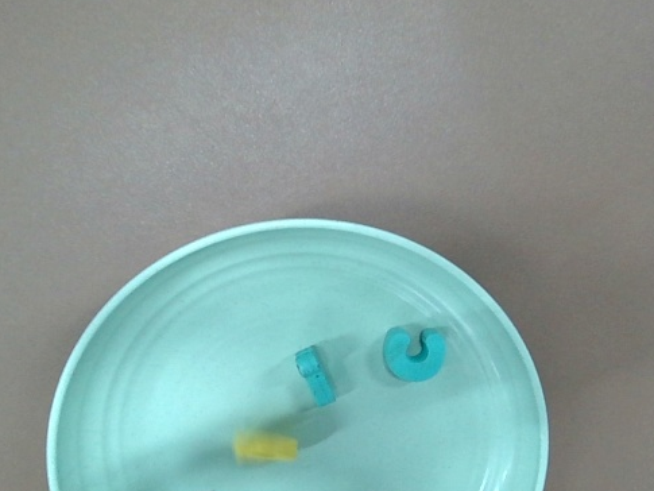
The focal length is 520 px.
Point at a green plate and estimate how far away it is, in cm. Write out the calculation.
Pixel: (181, 364)
Endpoints: (49, 430), (546, 430)
Size in the image = 546 - 49 = 497 px
Actual size: about 19.3 cm
Distance from the camera = focal length * actual size / size in the image = 520 * 19.3 / 497 = 20.2 cm
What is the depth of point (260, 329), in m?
0.214
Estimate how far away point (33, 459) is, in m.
0.226
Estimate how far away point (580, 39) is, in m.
0.205
